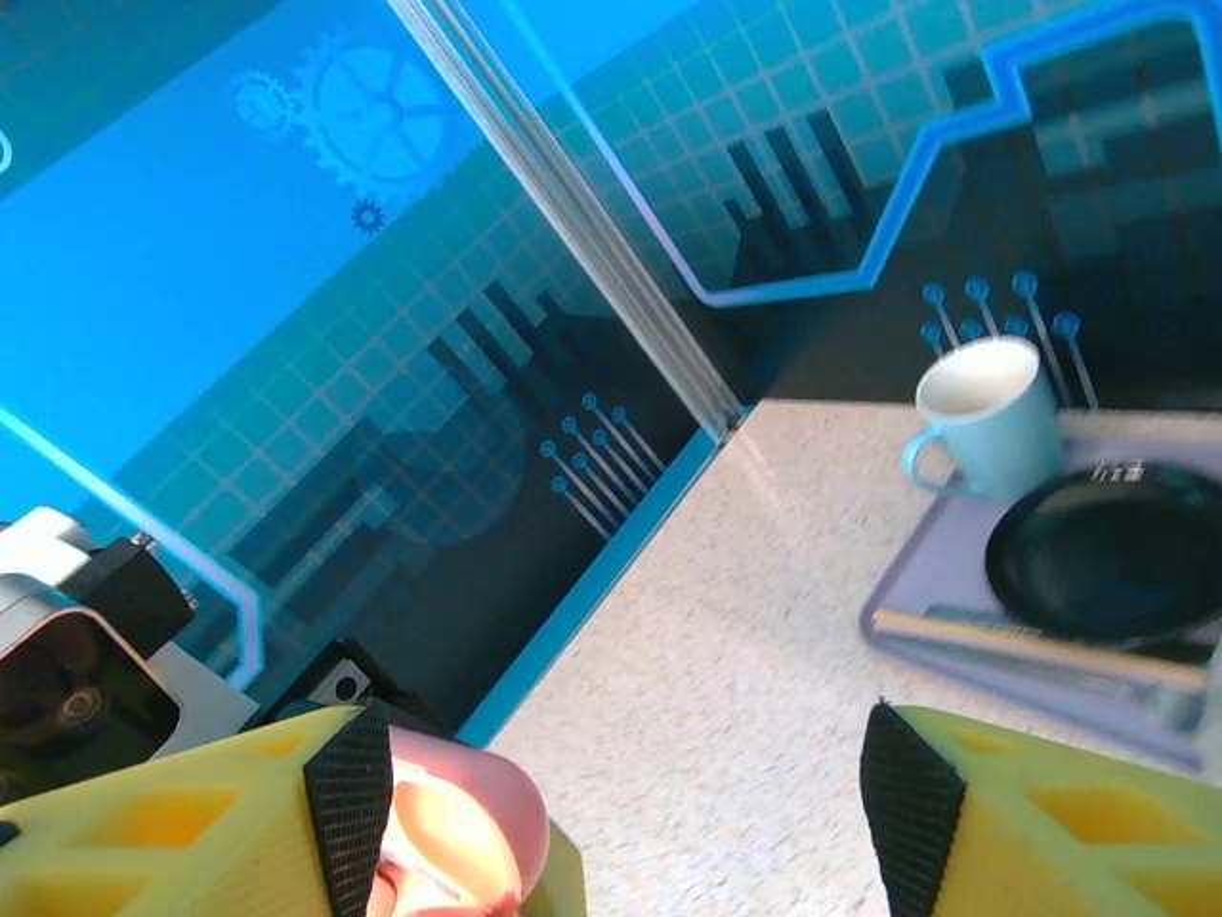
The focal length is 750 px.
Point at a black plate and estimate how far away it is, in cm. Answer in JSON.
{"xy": [1104, 554], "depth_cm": 47.6}
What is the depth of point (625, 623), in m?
0.74
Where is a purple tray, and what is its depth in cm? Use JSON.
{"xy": [940, 564], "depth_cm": 55.7}
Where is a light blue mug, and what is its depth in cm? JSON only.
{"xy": [1012, 447], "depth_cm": 51.5}
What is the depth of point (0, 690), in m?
0.12
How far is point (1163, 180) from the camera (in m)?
0.43
